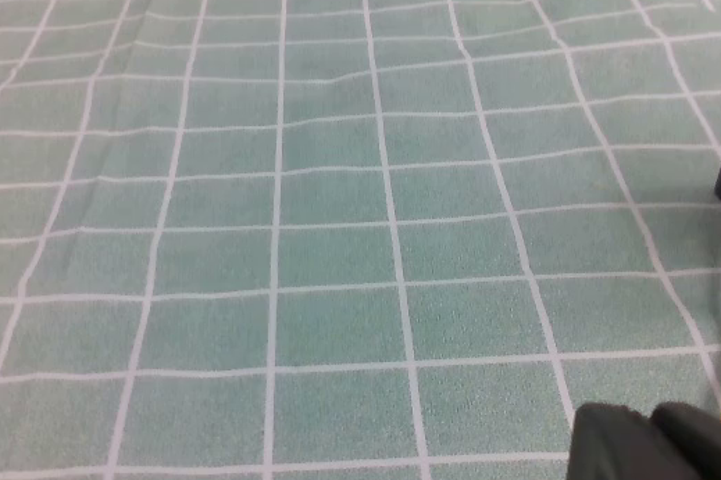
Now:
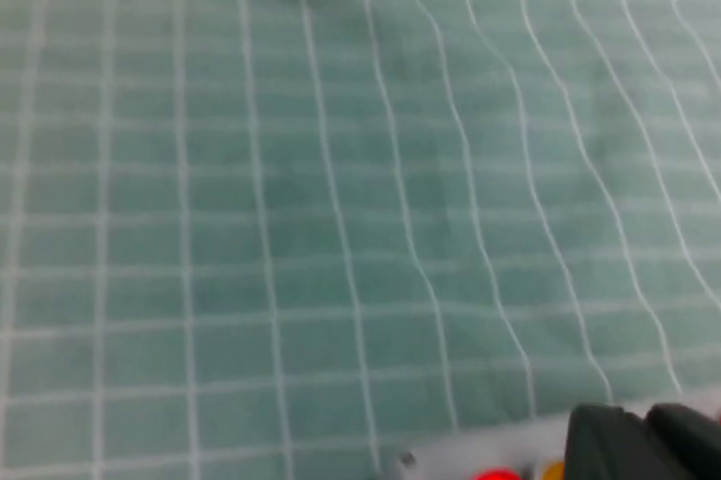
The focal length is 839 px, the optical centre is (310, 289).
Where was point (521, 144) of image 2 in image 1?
out of view
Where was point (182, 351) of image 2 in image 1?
[476, 98]
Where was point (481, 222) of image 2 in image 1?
out of view
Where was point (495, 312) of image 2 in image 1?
out of view
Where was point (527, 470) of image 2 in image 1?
out of view
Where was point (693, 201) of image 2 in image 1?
out of view
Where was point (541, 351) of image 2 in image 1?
out of view
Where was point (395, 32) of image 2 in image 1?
out of view
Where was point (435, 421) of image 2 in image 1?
out of view
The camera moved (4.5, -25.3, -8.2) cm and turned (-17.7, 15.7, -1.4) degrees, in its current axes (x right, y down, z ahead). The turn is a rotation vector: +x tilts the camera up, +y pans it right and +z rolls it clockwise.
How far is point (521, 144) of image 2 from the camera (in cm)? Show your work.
Same point in image 1: out of view, so can't triangulate
Estimated depth: about 58.1 cm
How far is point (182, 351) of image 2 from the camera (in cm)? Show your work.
Same point in image 1: (476, 98)
Lens distortion: small
Corrected for the turn = (476, 98) rotated by (17.7, -15.7, 1.4) degrees = (257, -198)
Disparity in y = -198 - 351 = -549 px
Pixels from centre = -198 - 289 = -487 px
Depth = (focal length * move down - pixels from centre * move ahead) / disparity = (839 * (-25.3) - (-487) * (-8.2)) / (-549) = (-21226.7 - 3993.4) / (-549) = -25220.1 / (-549) = 45.9 cm
